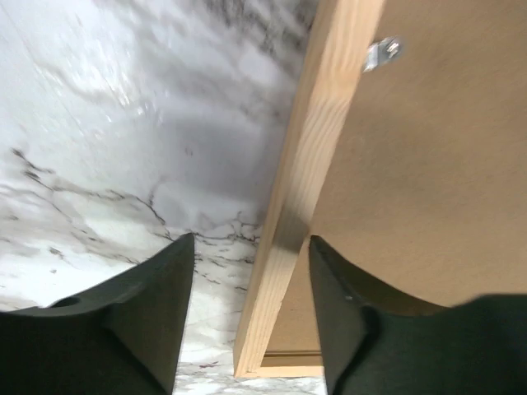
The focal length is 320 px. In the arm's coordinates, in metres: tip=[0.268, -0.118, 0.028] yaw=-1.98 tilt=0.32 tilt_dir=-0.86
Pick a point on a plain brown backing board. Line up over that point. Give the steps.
Plain brown backing board: at (422, 205)
Spot straight below the gripper: (248, 223)
Gap right in the picture ~ 0.087 m
Gap up in the picture ~ 0.008 m
Picture right, in the arm's axes = (cos(yaw), sin(yaw)) = (cos(-1.98), sin(-1.98)) = (-0.398, -0.917)
Picture up, in the arm's axes = (-sin(yaw), cos(yaw)) = (0.917, -0.398)
Move = gap right * picture right + gap up * picture up = 0.087 * (-0.398, -0.917) + 0.008 * (0.917, -0.398) = (-0.027, -0.083) m
Goal = tip + move = (0.268, -0.118) + (-0.027, -0.083) = (0.241, -0.201) m
Length of the move = sqrt((-0.027)**2 + (-0.083)**2) = 0.087 m
Lined up before moving (within 0.02 m)? 0.087 >= 0.02, so no
